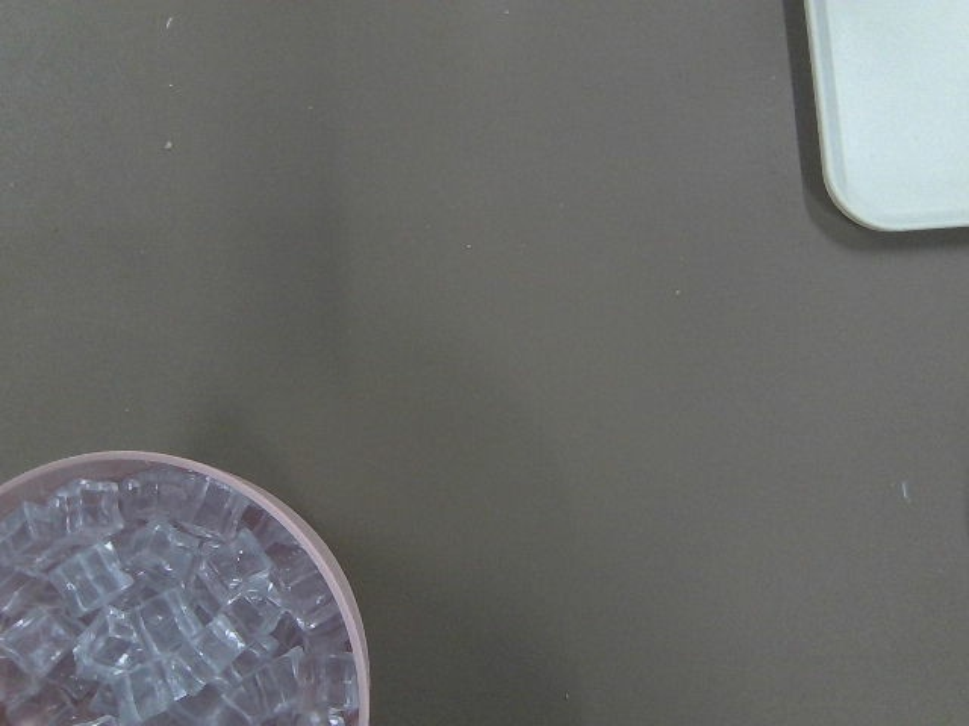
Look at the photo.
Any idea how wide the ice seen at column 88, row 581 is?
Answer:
2.8 centimeters.
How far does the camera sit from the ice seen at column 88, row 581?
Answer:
30.8 centimeters.
